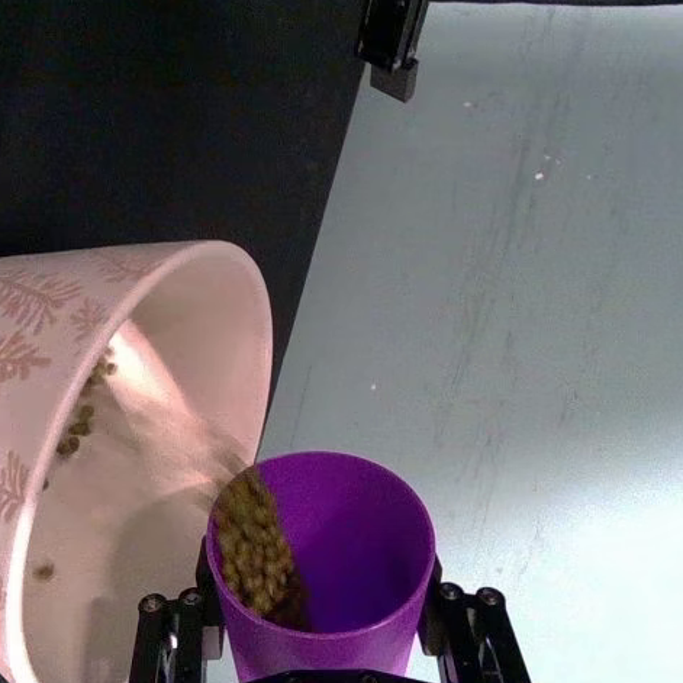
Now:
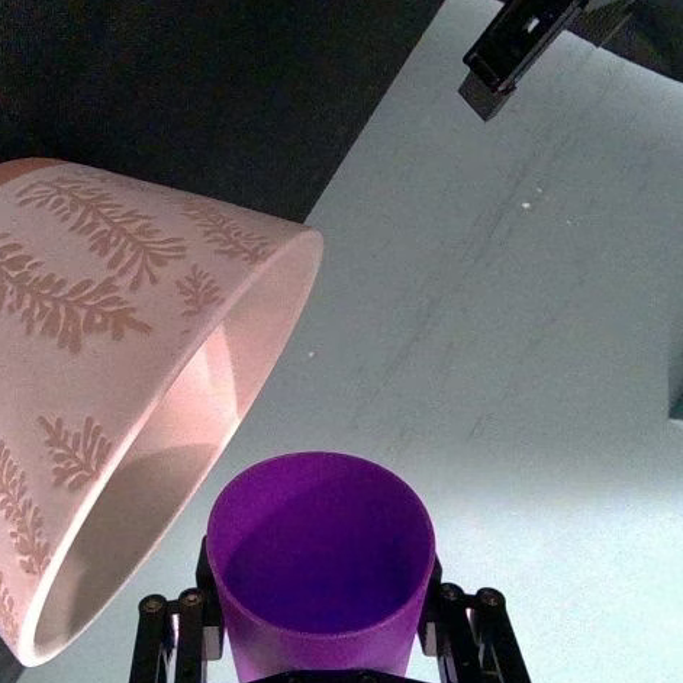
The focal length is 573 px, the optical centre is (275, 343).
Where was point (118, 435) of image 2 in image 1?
[32, 459]
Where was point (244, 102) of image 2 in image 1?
[185, 165]
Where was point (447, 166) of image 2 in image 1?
[447, 166]
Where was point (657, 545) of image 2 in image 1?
out of view
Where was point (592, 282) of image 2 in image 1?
[636, 227]
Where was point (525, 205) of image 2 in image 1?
[538, 176]
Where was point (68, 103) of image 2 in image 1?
out of view
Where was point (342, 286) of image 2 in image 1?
[383, 312]
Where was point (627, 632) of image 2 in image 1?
out of view
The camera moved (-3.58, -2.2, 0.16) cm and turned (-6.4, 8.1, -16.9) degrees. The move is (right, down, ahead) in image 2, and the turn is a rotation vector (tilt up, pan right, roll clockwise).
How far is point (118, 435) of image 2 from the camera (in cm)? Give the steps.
Same point in image 1: (32, 459)
Lens distortion: small
Without the rotation = (32, 459) rotated by (6.4, -8.1, 16.9) degrees = (-82, 308)
Disparity in x = -82 - 118 = -200 px
Pixels from centre = -82 - 275 = -357 px
Depth = (focal length × move right - pixels from centre × move ahead) / disparity = (573 × (-3.58) - (-357) × 0.16) / (-200) = (-2051.34 - (-57.12)) / (-200) = -1994.22 / (-200) = 10.0 cm
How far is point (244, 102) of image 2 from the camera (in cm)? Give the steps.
Same point in image 1: (185, 165)
Lens distortion: small
Without the rotation = (185, 165) rotated by (6.4, -8.1, 16.9) degrees = (165, 54)
Disparity in x = 165 - 244 = -79 px
Pixels from centre = 165 - 275 = -110 px
Depth = (focal length × move right - pixels from centre × move ahead) / disparity = (573 × (-3.58) - (-110) × 0.16) / (-79) = (-2051.34 - (-17.6)) / (-79) = -2033.74 / (-79) = 25.7 cm
